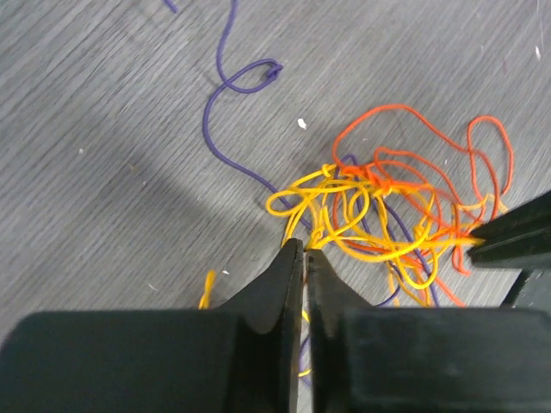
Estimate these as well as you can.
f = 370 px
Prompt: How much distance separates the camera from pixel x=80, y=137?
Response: around 153 mm

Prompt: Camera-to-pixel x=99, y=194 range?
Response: around 157 mm

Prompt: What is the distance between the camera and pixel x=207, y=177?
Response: around 171 mm

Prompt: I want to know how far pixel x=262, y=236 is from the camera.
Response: around 182 mm

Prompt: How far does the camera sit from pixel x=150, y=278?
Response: around 166 mm

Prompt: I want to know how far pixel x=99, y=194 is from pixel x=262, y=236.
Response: around 72 mm

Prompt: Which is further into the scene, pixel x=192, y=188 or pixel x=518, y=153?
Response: pixel x=518, y=153

